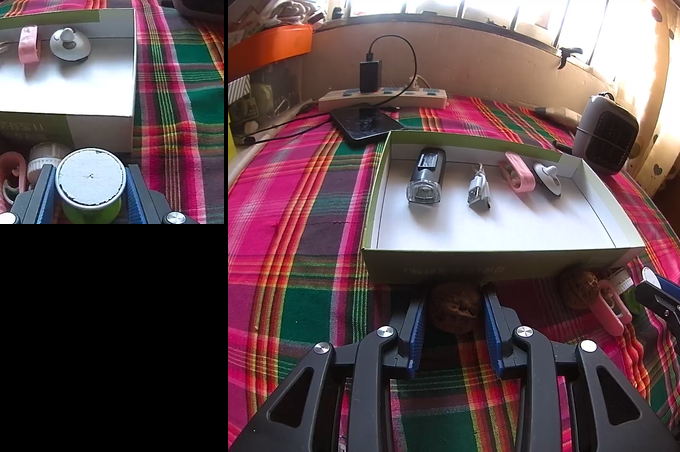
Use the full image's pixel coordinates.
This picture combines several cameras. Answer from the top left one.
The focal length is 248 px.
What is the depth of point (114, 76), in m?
0.21
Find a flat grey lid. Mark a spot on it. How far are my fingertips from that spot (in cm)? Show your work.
Where the fingertips would meet: pixel (89, 177), depth: about 12.9 cm
Flat grey lid: pixel (90, 194), depth: about 10.9 cm
Ahead = object depth - fingertip depth = 10.9 - 12.9 = -2.0 cm
Right of the fingertips: about 0.0 cm
Down from the fingertips: about 0.2 cm
Total distance = sqrt(ahead^2 + right^2 + down^2) = sqrt((-2.0)^2 + 0.0^2 + 0.2^2) = 2.0 cm
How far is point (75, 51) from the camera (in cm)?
23.0
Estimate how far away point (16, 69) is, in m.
0.24
